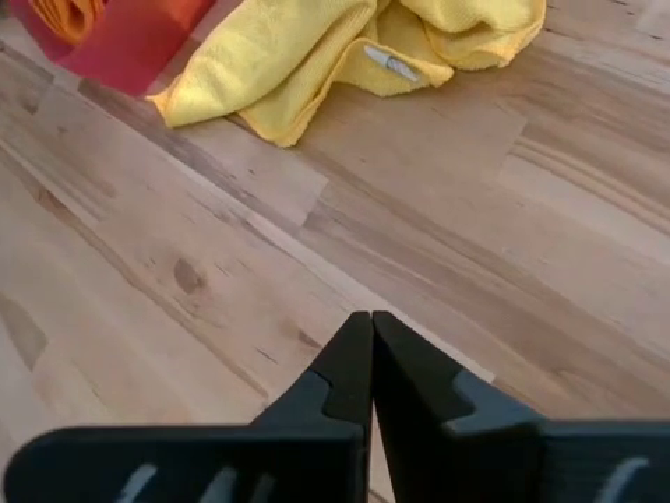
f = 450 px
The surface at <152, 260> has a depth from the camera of 0.333 meters.
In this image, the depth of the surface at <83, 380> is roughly 0.338 meters.
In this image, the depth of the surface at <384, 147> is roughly 0.277 meters.
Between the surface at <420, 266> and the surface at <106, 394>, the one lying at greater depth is the surface at <106, 394>.
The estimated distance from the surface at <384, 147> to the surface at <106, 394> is 0.263 meters.
